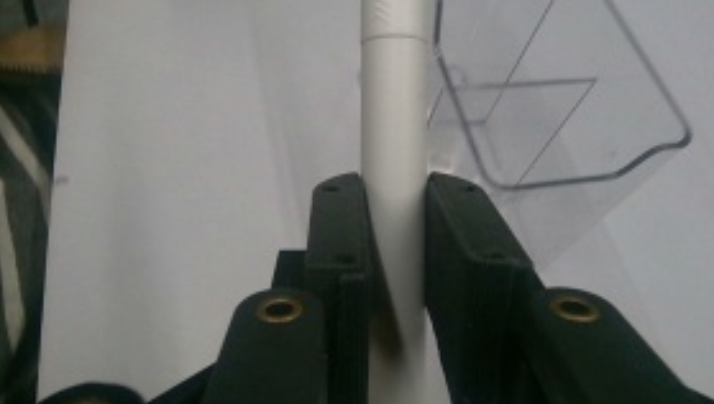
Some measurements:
Work out which of the white pen seen at (x=395, y=70) and the spot at (x=55, y=272) is closer to the camera. The white pen seen at (x=395, y=70).
Report the point-to-point distance between the white pen seen at (x=395, y=70) and the spot at (x=42, y=356). 18.2 cm.
distance the spot at (x=592, y=34) and the spot at (x=116, y=333) 20.7 cm.
Give me the depth of the spot at (x=582, y=54). 20.5 cm.
